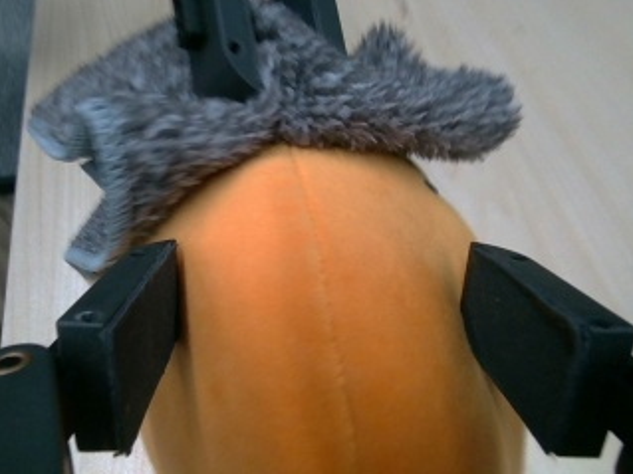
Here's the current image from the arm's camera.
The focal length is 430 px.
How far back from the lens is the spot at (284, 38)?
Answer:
Maybe 107 mm.
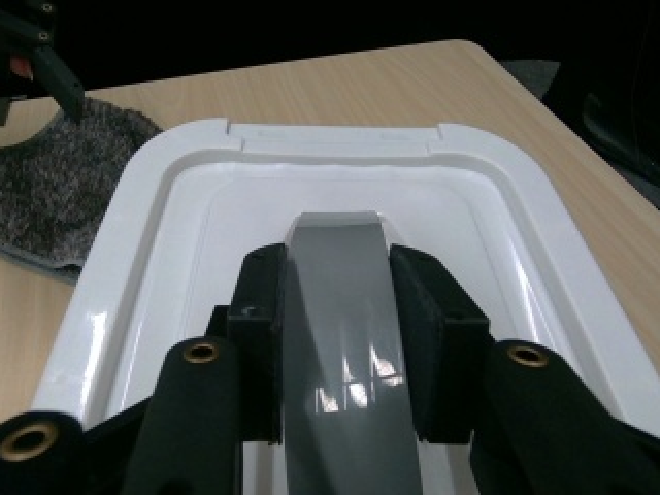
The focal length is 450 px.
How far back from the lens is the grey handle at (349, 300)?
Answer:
Maybe 86 mm.
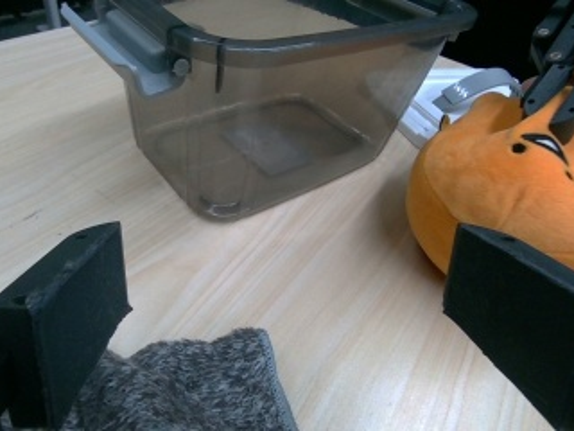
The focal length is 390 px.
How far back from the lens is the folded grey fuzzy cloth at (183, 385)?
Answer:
Maybe 169 mm.
